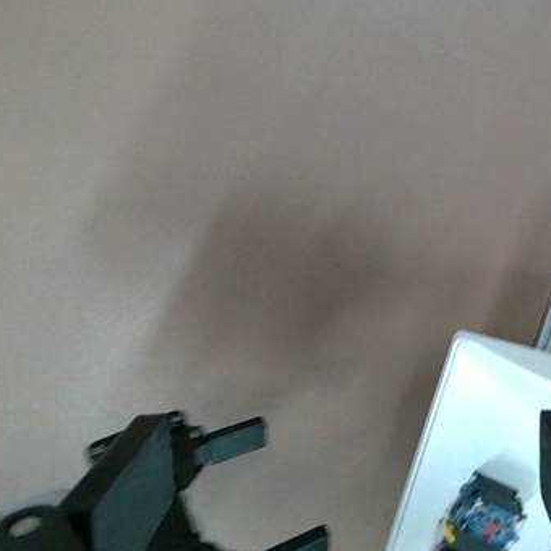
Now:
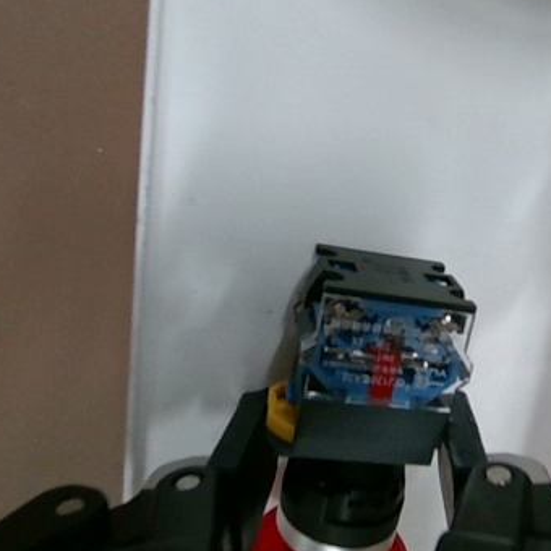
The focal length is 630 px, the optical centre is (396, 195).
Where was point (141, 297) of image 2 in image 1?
[412, 473]
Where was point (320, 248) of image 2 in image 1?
[475, 473]
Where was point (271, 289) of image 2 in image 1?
[455, 482]
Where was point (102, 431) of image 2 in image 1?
[360, 499]
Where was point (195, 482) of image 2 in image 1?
on the gripper
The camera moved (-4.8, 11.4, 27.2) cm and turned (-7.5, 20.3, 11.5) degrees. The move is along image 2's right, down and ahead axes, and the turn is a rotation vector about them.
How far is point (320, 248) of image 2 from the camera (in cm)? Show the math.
Same point in image 1: (475, 473)
Lens distortion: small
Without the rotation = (475, 473) rotated by (7.5, -20.3, -11.5) degrees = (296, 382)
Parallax in y = 382 - 248 = 134 px
Pixels from centre = 382 - 195 = 187 px
Depth = (focal length * move down - pixels from centre * move ahead) / parallax = (630 * 11.4 - 187 * 27.2) / 134 = (7182 - 5086.4) / 134 = 2095.6 / 134 = 15.6 cm
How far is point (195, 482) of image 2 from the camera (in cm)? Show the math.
Same point in image 1: it moves with the camera, so can't triangulate
Estimated depth ≈ 11.5 cm
